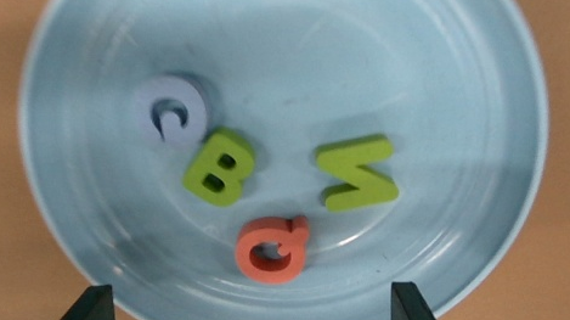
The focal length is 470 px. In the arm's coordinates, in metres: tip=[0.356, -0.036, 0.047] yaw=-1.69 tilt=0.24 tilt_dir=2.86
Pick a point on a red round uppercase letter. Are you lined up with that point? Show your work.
Red round uppercase letter: pixel (271, 229)
Where the gripper would land: (261, 219)
Offset right in the picture ~ 0.004 m
Offset up in the picture ~ -0.003 m
Picture right, in the arm's axes = (cos(yaw), sin(yaw)) = (cos(-1.69), sin(-1.69)) = (-0.119, -0.993)
Picture up, in the arm's axes = (-sin(yaw), cos(yaw)) = (0.993, -0.119)
Move = offset right * picture right + offset up * picture up = 0.004 * (-0.119, -0.993) + (-0.003) * (0.993, -0.119) = (-0.003, -0.004) m
New position = tip + move = (0.356, -0.036) + (-0.003, -0.004) = (0.353, -0.040) m
Distance to move = sqrt((-0.003)**2 + (-0.004)**2) = 0.005 m
Lined up (within 0.02 m)? 0.005 < 0.02, so yes
